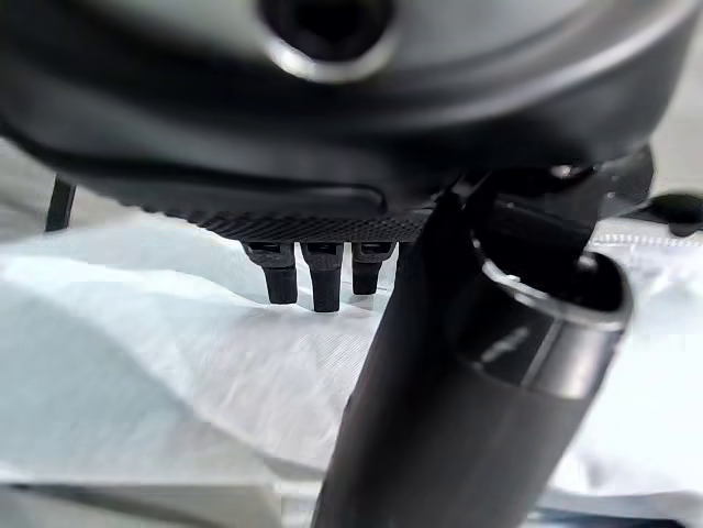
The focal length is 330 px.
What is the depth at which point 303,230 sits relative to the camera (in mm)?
90

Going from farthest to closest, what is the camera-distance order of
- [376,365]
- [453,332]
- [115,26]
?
[376,365]
[453,332]
[115,26]

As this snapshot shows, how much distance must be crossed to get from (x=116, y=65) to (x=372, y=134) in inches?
1.41

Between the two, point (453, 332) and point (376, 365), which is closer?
point (453, 332)

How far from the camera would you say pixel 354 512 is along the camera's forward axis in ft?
0.287

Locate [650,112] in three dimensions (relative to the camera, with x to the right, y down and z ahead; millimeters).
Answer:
(52, -30, 60)

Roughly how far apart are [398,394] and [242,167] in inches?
2.24

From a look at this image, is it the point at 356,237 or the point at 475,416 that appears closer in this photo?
the point at 475,416

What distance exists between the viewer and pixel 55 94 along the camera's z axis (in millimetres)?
46

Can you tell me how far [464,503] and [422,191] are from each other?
69 millimetres

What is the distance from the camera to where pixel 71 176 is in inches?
2.77

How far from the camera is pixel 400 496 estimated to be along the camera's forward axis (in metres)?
0.078

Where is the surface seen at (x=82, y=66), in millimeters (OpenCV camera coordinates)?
(-37, -27, 43)

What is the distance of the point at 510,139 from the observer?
0.056m

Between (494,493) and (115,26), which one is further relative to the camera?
(494,493)

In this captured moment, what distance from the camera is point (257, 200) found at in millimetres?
70

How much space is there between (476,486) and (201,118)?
3.43 inches

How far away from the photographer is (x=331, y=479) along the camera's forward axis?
95 millimetres

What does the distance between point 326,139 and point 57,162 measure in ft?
0.173

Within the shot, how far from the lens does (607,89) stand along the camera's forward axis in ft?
0.167

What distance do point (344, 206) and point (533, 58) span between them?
41mm

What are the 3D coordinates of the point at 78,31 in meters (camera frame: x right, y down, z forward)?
(-0.034, -0.029, 0.039)

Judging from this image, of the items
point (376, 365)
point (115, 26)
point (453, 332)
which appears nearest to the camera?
point (115, 26)
